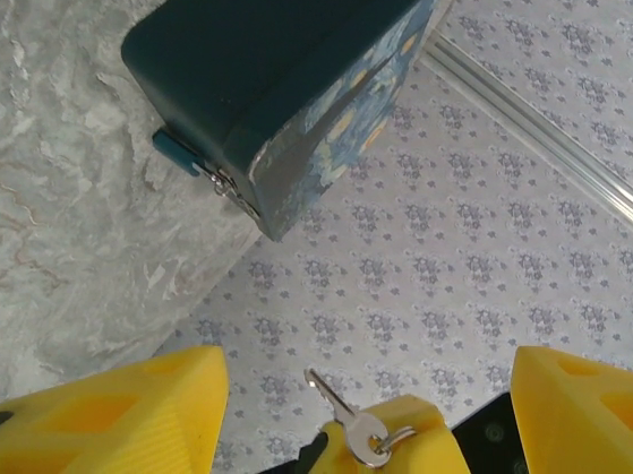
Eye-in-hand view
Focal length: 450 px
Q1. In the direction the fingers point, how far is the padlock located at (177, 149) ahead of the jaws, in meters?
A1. 0.160 m

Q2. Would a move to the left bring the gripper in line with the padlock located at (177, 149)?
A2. Yes

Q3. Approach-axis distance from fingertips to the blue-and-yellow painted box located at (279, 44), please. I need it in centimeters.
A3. 11.8 cm

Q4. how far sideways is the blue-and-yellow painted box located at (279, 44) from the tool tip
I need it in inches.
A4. 1.4 in to the left

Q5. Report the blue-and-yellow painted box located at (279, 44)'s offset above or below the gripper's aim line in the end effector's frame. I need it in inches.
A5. 2.1 in up

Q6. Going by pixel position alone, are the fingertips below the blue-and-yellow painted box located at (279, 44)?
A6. Yes

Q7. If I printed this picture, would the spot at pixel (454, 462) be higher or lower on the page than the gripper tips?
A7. Lower

